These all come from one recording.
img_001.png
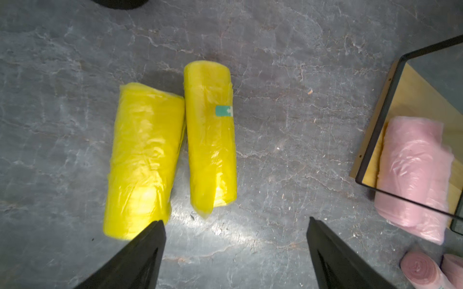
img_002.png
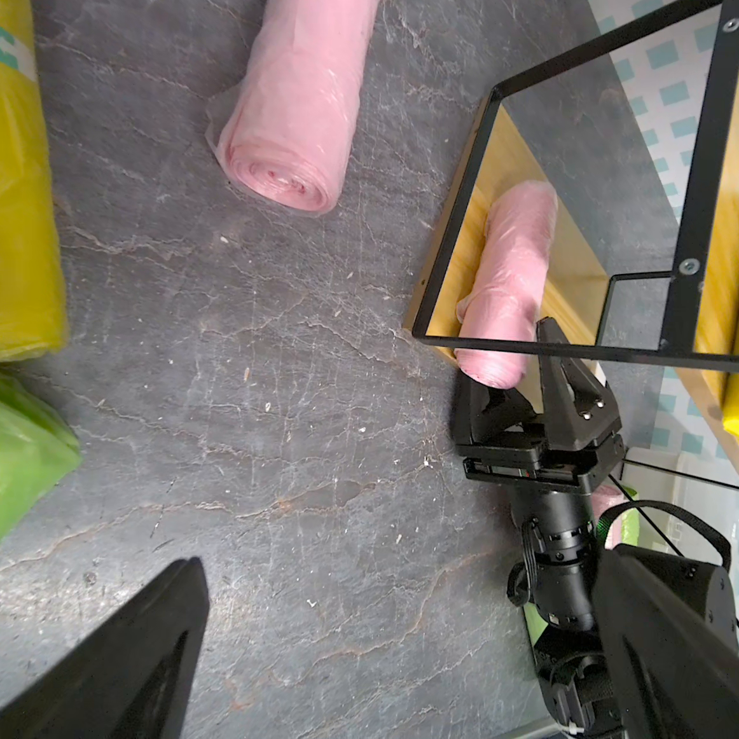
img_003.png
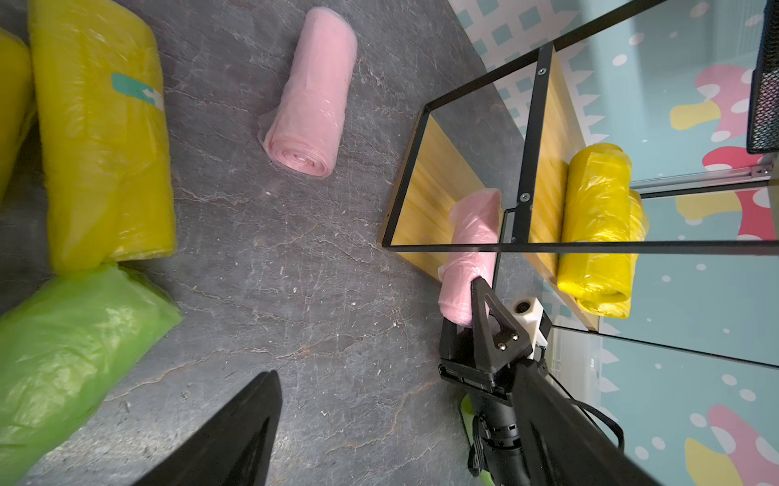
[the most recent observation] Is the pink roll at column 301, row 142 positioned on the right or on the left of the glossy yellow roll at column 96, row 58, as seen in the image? Right
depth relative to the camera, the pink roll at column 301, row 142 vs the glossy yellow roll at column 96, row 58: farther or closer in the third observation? Farther
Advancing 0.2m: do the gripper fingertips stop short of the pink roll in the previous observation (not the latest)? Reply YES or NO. NO
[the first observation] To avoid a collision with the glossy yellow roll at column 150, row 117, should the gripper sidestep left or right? Right
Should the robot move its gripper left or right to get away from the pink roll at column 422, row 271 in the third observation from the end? Left
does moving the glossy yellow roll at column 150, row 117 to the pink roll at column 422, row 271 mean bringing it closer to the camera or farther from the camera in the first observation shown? Farther
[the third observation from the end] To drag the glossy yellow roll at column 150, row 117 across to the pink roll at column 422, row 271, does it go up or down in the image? Down
